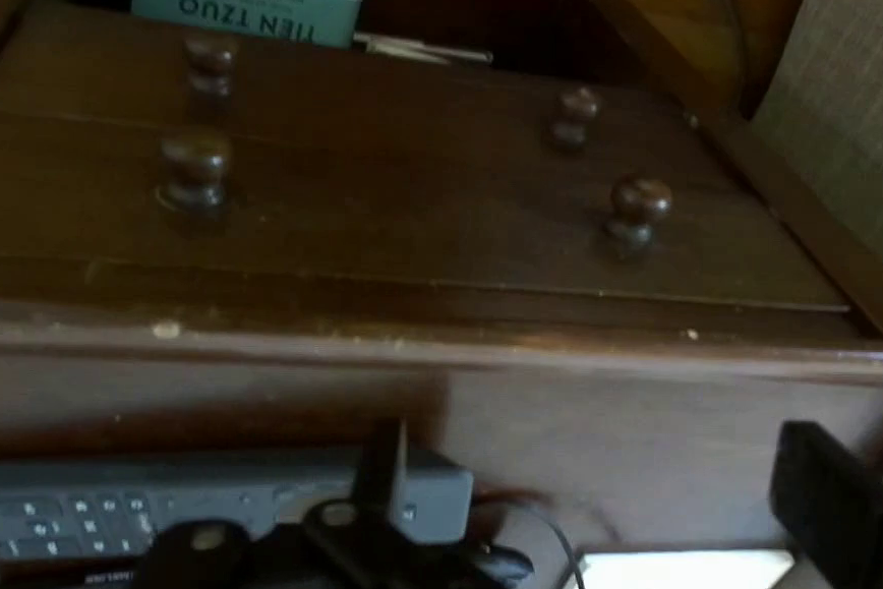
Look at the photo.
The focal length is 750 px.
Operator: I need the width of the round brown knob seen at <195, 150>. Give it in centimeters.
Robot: 2.1
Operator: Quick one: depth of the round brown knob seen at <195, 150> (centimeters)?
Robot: 27.3
